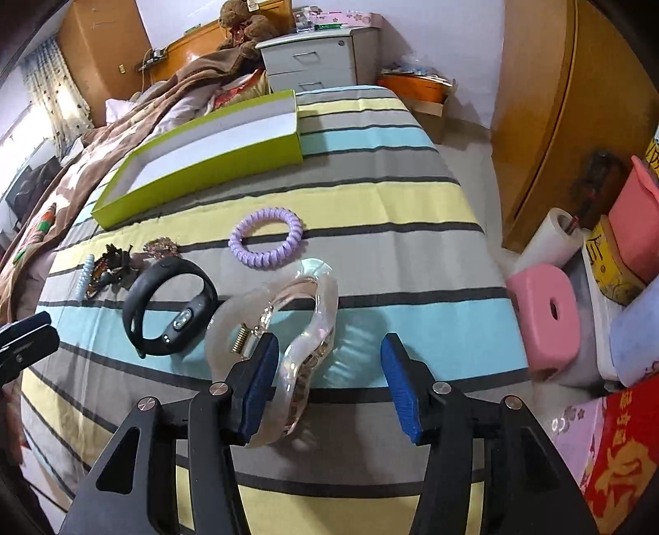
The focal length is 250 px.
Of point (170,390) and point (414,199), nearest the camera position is point (170,390).
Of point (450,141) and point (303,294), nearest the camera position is point (303,294).
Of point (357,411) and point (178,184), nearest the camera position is point (357,411).
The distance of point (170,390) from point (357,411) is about 4.5 in.
